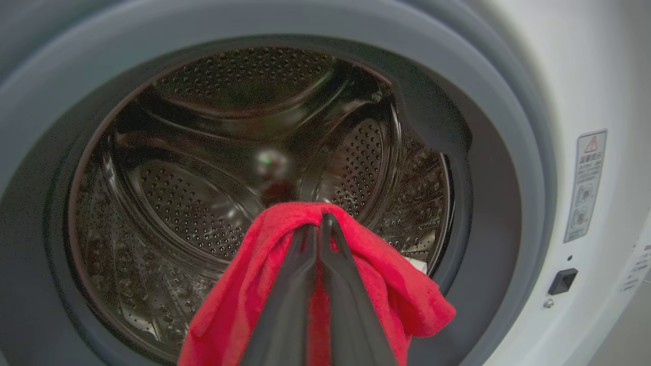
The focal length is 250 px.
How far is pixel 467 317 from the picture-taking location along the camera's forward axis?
188 millimetres

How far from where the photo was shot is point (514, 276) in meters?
0.15

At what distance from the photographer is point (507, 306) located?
6.29 inches

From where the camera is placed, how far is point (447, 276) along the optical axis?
0.749ft

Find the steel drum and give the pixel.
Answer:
(213,168)

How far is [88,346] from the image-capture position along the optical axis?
154 millimetres

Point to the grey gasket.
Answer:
(508, 168)

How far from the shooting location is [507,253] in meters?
0.16

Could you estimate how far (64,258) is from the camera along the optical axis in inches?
5.76

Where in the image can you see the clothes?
(366, 274)
